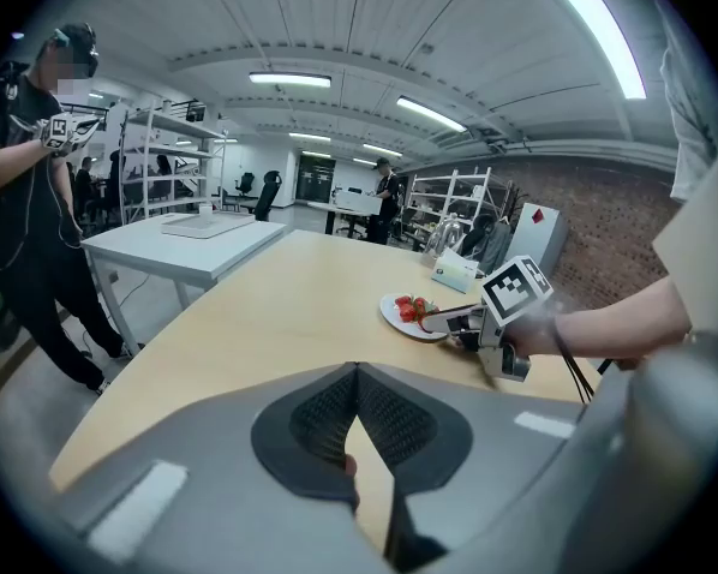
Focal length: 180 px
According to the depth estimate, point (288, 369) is 20.9 cm from the camera.
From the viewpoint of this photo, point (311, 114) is 317.8 cm away.
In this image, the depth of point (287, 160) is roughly 465.5 cm.
